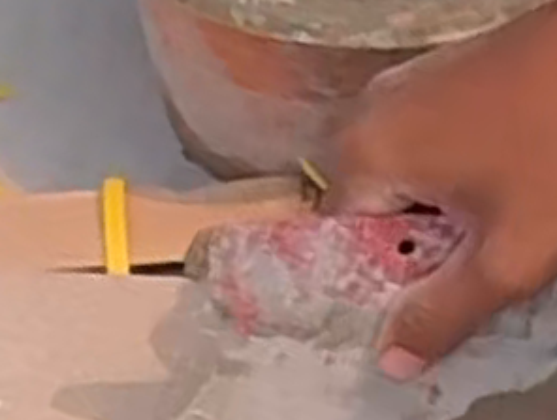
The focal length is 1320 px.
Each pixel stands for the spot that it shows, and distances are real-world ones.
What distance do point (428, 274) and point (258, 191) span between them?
0.18 metres

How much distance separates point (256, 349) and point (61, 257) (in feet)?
0.53

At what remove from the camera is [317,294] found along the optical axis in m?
0.41

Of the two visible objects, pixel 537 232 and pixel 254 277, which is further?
pixel 254 277

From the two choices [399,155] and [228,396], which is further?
[228,396]

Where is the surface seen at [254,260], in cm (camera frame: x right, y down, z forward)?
(-0.7, 1.5, 40.5)

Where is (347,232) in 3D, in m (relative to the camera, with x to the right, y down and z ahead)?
(0.021, 0.007, 0.401)

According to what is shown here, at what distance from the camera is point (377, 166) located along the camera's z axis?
392mm

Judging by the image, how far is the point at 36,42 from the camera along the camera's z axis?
0.69 m

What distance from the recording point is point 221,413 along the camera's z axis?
1.427 ft

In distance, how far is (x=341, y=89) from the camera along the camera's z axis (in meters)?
0.54

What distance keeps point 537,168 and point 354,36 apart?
0.443ft

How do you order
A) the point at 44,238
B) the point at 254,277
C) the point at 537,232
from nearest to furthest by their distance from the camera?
the point at 537,232
the point at 254,277
the point at 44,238

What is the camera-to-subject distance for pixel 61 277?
0.55 metres

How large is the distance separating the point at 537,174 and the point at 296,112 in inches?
8.16

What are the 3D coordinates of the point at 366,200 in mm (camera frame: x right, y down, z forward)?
(26, -3, 396)

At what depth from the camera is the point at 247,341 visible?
42.3 cm

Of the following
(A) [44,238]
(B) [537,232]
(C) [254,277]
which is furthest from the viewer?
(A) [44,238]

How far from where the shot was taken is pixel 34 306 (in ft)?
1.76

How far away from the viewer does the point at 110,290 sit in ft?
1.79

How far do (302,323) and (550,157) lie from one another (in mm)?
101

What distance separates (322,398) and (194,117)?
206 millimetres

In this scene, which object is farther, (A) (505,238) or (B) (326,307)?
(B) (326,307)
